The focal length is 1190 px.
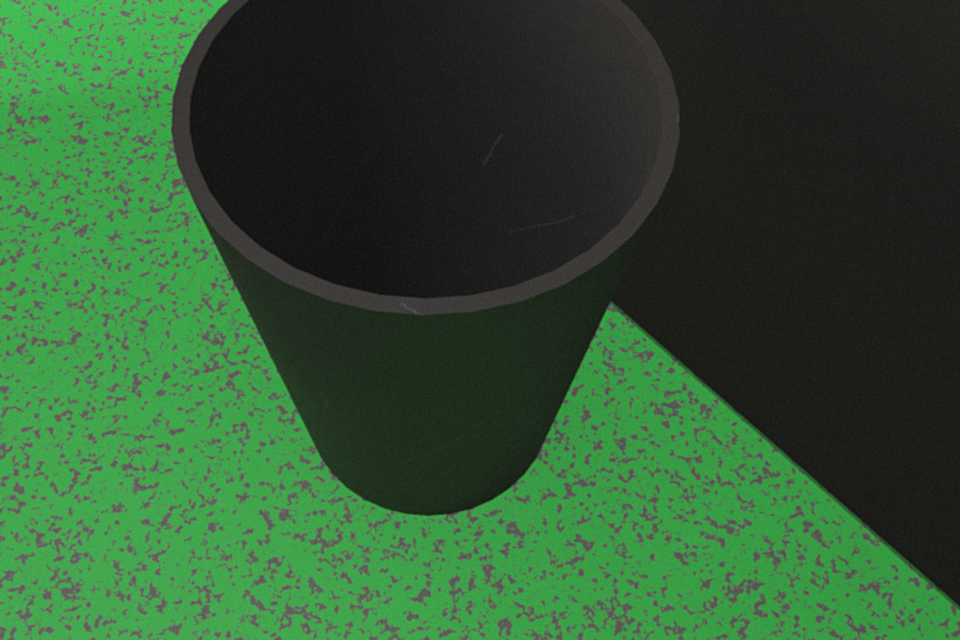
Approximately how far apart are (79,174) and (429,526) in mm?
144

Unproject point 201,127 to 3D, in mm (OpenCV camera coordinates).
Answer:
(-49, -34, 208)

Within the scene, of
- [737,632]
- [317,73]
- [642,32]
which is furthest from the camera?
[737,632]

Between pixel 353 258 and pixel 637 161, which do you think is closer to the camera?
pixel 637 161

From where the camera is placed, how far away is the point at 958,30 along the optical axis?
313 millimetres

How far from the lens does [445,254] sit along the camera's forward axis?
0.967 ft

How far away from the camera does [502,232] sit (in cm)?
28.2

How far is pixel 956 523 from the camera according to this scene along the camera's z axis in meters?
0.441

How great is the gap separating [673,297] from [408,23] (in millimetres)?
281

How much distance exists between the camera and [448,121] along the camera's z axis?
261 mm

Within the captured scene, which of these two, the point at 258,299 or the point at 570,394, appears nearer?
the point at 258,299

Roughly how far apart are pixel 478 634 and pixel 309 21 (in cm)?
13.8

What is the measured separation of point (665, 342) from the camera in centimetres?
52.6

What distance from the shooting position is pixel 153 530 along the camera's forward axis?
27.8 centimetres

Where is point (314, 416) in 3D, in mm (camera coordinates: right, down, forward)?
(-34, 20, 246)

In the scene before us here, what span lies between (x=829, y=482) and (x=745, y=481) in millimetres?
218

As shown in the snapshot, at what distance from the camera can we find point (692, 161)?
43.4cm
